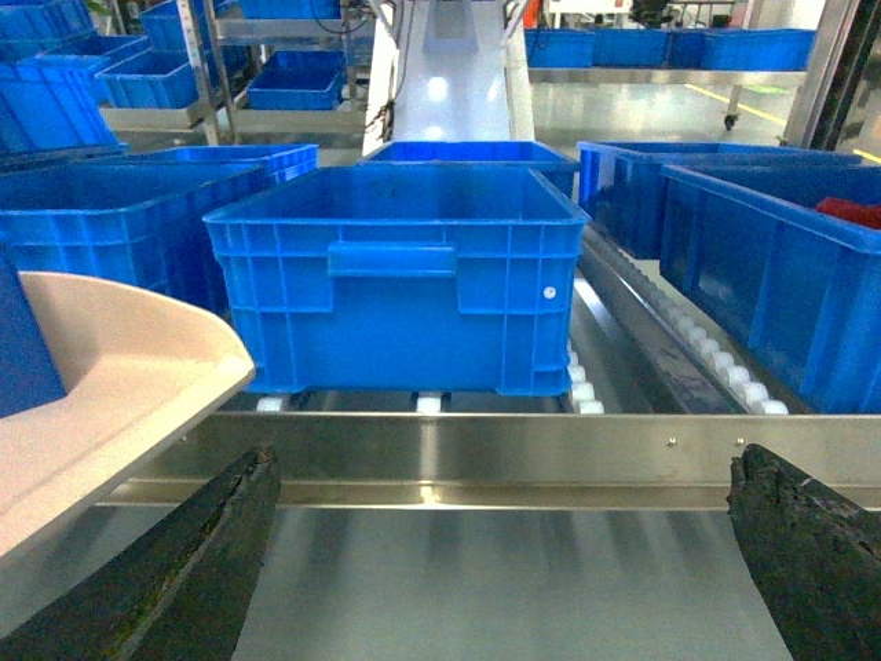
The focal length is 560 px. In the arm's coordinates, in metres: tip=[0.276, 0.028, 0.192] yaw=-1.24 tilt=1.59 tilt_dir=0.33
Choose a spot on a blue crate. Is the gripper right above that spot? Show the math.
Blue crate: pixel (423, 278)
Going straight down, the gripper lands: below the picture
Error right in the picture ≈ -0.038 m
Error up in the picture ≈ 0.351 m
Picture right, in the arm's axes = (cos(yaw), sin(yaw)) = (cos(-1.24), sin(-1.24)) = (0.325, -0.946)
Picture up, in the arm's axes = (-sin(yaw), cos(yaw)) = (0.946, 0.325)
Move = error right · picture right + error up · picture up = -0.038 · (0.325, -0.946) + 0.351 · (0.946, 0.325) = (0.320, 0.150) m
Goal = tip + move = (0.276, 0.028) + (0.320, 0.150) = (0.596, 0.178) m
Distance to move = √(0.320² + 0.150²) = 0.353 m
Lined up (within 0.02 m)? 0.353 ≥ 0.02, so no
